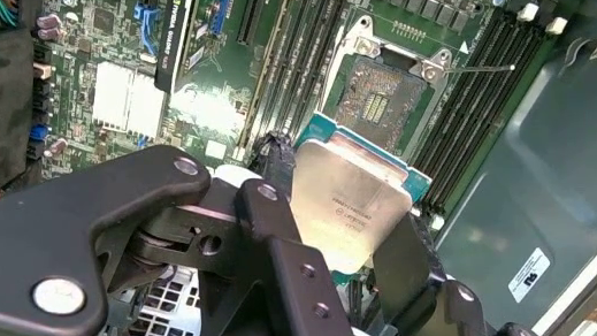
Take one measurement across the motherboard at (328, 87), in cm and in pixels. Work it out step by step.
Physical span ≈ 32.4 cm
Opposite edges: (48, 87), (528, 87)
Span in the image = 528 - 48 = 480 px
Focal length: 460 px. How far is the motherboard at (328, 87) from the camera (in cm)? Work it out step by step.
Distance = focal length × physical span / span in the image = 460 × 32.4 / 480 = 31.1 cm
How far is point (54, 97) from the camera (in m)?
0.311
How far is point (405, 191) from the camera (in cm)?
15.0
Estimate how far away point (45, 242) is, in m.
0.070
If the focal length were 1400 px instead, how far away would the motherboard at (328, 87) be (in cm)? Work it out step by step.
Distance = focal length × physical span / span in the image = 1400 × 32.4 / 480 = 94.5 cm
